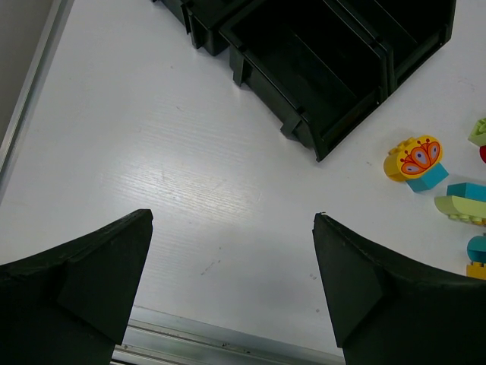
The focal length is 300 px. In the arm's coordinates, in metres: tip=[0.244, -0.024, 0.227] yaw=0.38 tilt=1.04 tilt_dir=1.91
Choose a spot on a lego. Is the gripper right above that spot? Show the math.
Lego: pixel (478, 134)
Spot straight below the gripper: (225, 227)
Error right in the image: about 0.332 m
Error up in the image: about 0.123 m
Image right, in the arm's axes = (cos(yaw), sin(yaw)) = (cos(0.38), sin(0.38)) = (0.929, 0.371)
Image up, in the arm's axes = (-sin(yaw), cos(yaw)) = (-0.371, 0.929)
Move = error right * image right + error up * image up = 0.332 * (0.929, 0.371) + 0.123 * (-0.371, 0.929) = (0.263, 0.237) m
Goal = tip + move = (0.244, -0.024) + (0.263, 0.237) = (0.507, 0.213) m
Distance to move = sqrt(0.263^2 + 0.237^2) = 0.354 m
Lined up (within 0.02 m)? 0.354 >= 0.02, so no
